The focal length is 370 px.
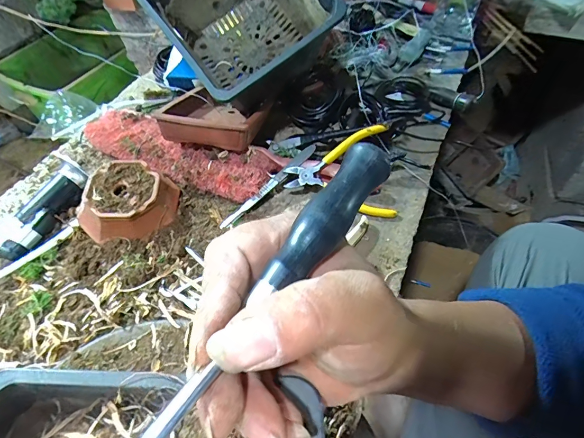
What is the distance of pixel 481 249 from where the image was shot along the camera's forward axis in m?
0.843

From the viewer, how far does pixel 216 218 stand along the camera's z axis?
1.357 feet

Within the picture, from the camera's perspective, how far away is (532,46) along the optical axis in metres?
0.626

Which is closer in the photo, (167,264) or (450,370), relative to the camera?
(450,370)

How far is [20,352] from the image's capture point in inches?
12.93

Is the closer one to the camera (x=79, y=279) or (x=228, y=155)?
(x=79, y=279)

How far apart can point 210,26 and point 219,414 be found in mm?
522

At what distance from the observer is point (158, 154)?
445 millimetres

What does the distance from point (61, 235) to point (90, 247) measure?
4.0cm

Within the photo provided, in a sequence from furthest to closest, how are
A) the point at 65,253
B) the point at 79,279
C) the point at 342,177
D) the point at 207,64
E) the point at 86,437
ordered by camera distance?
1. the point at 207,64
2. the point at 65,253
3. the point at 79,279
4. the point at 86,437
5. the point at 342,177

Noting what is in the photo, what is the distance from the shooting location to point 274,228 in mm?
166

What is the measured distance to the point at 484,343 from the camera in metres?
0.215

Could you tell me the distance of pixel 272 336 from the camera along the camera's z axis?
127 mm

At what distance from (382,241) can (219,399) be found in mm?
284

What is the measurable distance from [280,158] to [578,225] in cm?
83.6

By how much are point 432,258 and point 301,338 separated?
2.769ft

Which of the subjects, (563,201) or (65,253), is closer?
(65,253)

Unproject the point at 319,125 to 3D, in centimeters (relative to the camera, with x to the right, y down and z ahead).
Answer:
(3.6, -12.4, 49.0)

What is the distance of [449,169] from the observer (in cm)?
108.8

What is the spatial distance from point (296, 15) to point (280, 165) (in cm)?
21.9

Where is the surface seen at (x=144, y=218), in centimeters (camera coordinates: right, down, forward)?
(-15.5, -0.1, 38.7)

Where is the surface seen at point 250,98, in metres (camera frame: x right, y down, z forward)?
(-0.057, -0.164, 0.504)

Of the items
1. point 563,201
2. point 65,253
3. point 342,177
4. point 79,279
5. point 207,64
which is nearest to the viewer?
point 342,177
